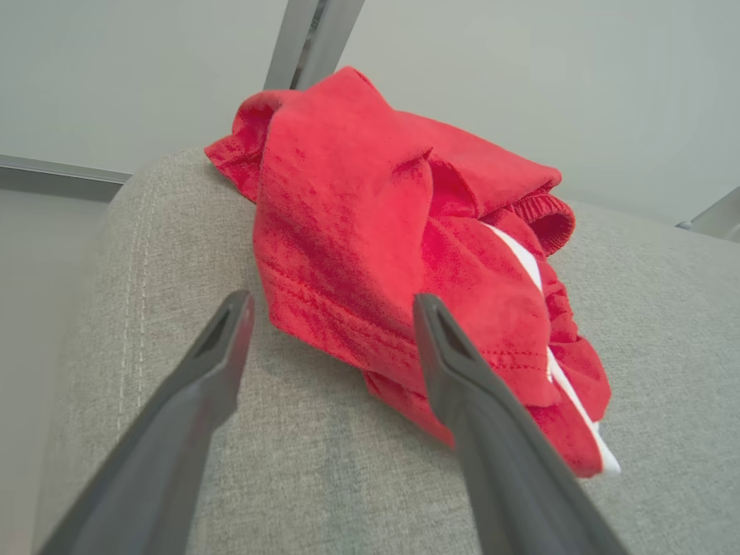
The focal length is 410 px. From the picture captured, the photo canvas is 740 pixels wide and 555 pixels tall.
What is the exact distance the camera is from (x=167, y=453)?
0.062m

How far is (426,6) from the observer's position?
18.26 inches

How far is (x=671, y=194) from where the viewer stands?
35.09 inches

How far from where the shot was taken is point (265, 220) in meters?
0.133

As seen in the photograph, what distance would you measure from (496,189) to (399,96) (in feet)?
1.380

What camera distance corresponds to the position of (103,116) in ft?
1.481

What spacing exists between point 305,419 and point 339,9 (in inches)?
17.98

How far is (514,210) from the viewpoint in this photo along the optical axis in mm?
195

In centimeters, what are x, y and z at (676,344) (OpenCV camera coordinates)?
(20.7, 4.5, 29.6)

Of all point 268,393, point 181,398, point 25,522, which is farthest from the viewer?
point 25,522

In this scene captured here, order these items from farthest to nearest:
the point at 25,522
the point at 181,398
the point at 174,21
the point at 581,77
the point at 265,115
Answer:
the point at 581,77 → the point at 174,21 → the point at 25,522 → the point at 265,115 → the point at 181,398

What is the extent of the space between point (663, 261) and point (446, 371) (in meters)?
0.398

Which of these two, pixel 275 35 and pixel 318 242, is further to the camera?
pixel 275 35

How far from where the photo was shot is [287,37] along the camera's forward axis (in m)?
0.448

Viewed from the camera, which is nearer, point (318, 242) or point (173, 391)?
point (173, 391)

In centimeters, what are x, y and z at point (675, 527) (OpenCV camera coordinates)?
(12.9, 10.6, 18.3)

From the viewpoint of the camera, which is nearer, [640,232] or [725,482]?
[725,482]

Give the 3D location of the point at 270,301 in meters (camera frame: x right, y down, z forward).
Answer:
(-0.033, 0.008, 0.132)

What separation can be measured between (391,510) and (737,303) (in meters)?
0.428

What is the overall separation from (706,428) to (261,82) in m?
0.512

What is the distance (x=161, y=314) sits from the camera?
0.560 feet

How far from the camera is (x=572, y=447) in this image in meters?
0.147

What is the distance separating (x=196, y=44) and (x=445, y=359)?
48.2 centimetres
